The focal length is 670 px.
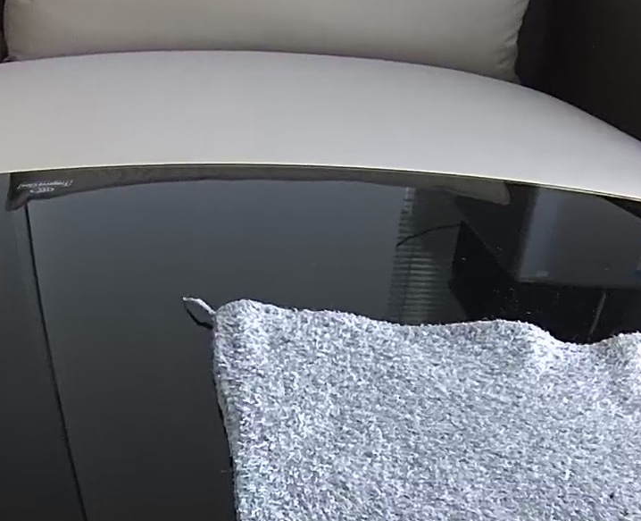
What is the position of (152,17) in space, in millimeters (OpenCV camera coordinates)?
(-274, -423, 1058)

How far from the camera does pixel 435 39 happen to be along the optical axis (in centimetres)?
114.0

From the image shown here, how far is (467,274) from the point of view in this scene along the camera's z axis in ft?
1.10

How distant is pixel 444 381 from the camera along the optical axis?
245 millimetres

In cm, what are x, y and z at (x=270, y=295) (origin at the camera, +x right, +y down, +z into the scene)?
(-2.2, 1.5, 29.9)

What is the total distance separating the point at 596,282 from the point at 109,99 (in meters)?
0.60

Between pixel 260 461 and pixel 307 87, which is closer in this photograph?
pixel 260 461

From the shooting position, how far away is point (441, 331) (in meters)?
0.27

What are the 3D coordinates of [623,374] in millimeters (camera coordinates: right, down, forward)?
(129, 43, 260)

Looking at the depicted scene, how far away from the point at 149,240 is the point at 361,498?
0.654 feet

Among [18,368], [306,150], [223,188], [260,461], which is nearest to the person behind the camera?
[260,461]

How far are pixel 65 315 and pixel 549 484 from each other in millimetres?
206

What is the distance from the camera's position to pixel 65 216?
36.7cm

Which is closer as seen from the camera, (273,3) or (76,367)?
(76,367)

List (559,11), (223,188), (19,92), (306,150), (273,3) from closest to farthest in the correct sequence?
(223,188), (306,150), (19,92), (273,3), (559,11)

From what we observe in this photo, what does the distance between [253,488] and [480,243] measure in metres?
0.23

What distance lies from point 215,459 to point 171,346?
0.218 feet

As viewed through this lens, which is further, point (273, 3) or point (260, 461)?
point (273, 3)

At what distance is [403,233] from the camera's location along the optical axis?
369 millimetres

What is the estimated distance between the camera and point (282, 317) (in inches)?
10.71

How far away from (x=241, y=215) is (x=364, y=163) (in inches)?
9.81

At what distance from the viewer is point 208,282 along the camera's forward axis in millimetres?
305

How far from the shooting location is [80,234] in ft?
1.13
